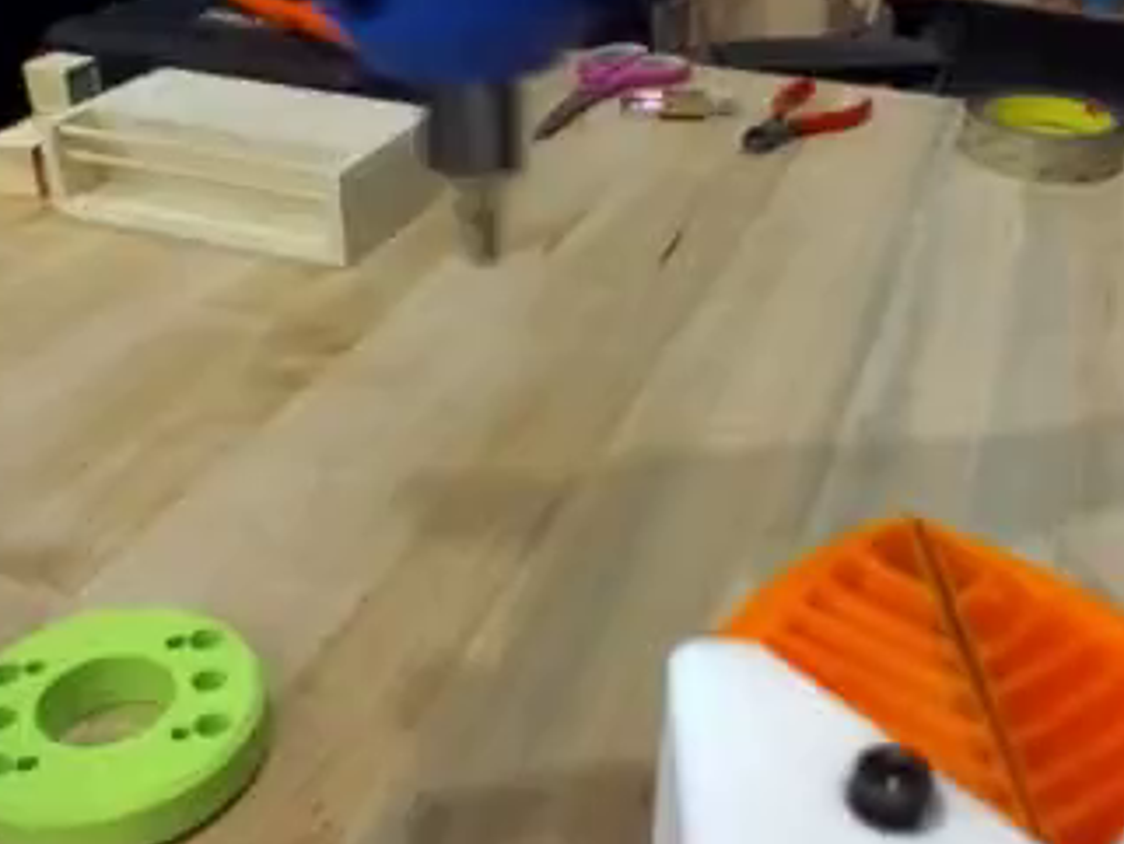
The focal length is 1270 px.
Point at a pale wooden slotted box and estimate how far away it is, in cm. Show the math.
Location: (225, 162)
Edges: (45, 136), (436, 194)
Size in the image = √((436 − 45)² + (194 − 136)²) = 395 px
Real size ≈ 21.5 cm
Distance from the camera = focal length × real size / size in the image = 1270 × 21.5 / 395 = 69.1 cm
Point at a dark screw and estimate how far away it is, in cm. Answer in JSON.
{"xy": [887, 786], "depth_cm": 12.2}
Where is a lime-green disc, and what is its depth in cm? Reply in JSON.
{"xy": [71, 800], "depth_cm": 33.5}
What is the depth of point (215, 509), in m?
0.480
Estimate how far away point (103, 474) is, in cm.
49.6
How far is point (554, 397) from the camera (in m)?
0.554
